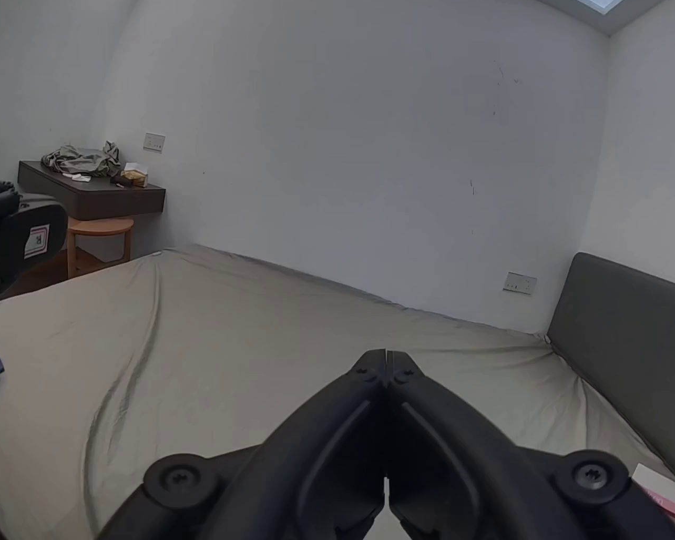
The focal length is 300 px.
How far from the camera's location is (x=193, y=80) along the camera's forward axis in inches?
54.72

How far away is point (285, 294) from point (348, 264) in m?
0.364

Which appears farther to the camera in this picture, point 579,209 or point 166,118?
point 166,118

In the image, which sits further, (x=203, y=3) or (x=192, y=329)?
(x=203, y=3)

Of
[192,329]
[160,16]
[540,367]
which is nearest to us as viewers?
[192,329]

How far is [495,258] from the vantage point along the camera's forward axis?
1.328 metres

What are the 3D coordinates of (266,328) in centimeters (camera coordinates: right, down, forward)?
(-23.6, 19.5, 97.5)

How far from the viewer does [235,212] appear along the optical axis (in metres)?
1.520

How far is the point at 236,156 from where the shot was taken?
4.749 feet

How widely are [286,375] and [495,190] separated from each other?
3.940 feet

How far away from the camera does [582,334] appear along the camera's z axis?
1.026m

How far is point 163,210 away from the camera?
1612 mm

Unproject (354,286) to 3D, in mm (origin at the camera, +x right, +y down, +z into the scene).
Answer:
(84, 82, 1491)

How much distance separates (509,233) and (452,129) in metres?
0.583

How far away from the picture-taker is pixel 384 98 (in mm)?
1248

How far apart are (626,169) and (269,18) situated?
2026mm

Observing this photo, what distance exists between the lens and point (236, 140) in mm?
1427

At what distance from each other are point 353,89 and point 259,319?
43.95 inches

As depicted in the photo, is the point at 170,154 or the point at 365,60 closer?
the point at 365,60

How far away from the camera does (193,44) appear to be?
52.62 inches

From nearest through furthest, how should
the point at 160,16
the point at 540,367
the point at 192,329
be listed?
the point at 192,329
the point at 540,367
the point at 160,16

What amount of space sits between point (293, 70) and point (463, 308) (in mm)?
1504

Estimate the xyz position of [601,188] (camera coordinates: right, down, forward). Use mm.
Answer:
(1337, -379, 1076)
